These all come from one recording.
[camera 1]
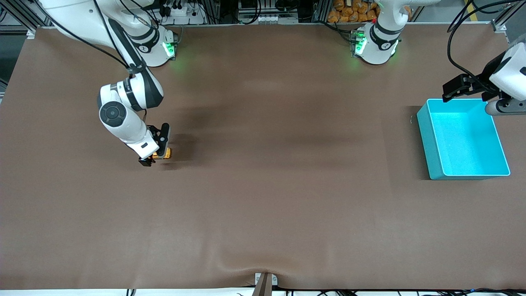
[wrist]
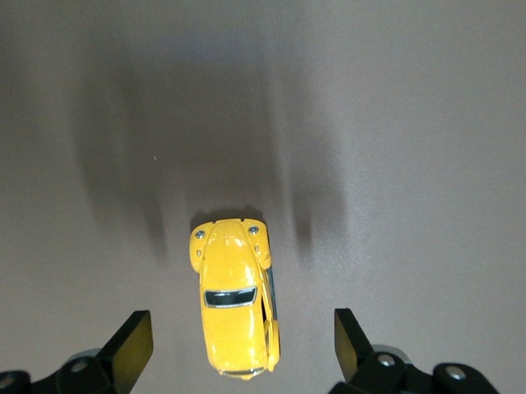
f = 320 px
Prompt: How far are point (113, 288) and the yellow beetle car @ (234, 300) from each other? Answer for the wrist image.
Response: About 9.9 centimetres apart.

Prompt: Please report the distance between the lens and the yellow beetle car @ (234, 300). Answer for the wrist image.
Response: Roughly 15.7 centimetres.

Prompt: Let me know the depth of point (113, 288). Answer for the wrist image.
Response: I'd say 20.7 centimetres.

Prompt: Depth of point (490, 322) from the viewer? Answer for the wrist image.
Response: Roughly 20.1 centimetres from the viewpoint.

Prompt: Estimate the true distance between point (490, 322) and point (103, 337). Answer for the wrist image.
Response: About 25.5 centimetres, straight-line.

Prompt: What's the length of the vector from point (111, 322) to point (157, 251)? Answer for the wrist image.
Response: Approximately 6.3 centimetres.

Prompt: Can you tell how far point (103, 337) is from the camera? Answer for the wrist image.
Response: Around 21.5 centimetres.

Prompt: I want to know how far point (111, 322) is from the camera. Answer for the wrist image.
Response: Close to 21.3 centimetres.

